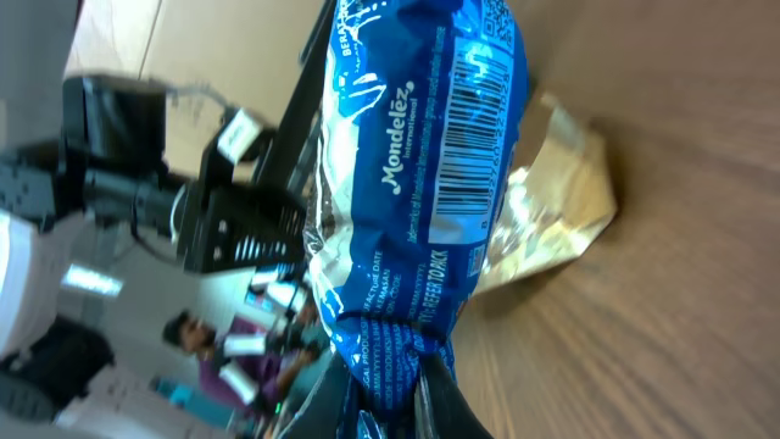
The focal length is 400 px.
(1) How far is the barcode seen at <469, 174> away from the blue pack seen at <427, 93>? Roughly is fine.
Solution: 2 centimetres
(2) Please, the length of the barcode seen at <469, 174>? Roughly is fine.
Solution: 4 centimetres
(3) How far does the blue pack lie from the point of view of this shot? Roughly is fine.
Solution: 7 centimetres
